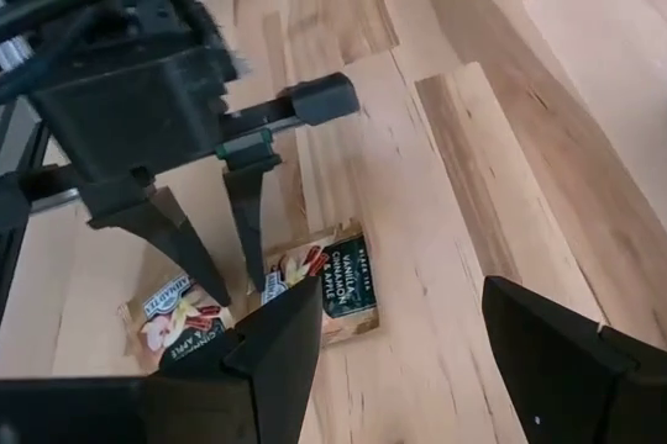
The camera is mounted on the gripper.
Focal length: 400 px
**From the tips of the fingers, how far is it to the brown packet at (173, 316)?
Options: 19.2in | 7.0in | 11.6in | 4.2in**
7.0in

